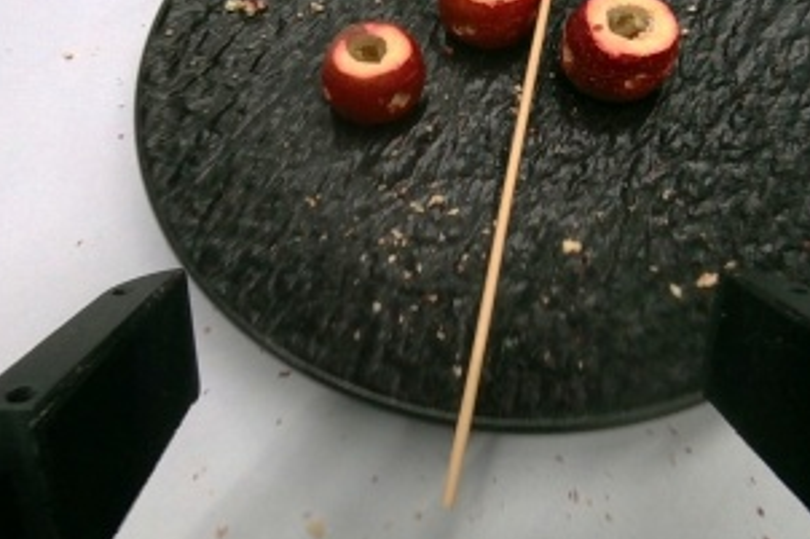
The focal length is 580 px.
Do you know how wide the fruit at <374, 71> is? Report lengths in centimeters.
2.8 cm.
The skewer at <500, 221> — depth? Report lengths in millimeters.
153 mm.
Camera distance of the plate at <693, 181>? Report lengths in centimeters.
15.7 cm.
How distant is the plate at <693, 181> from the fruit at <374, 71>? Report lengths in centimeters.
9.1 cm.
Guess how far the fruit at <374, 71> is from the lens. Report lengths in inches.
6.2 in.
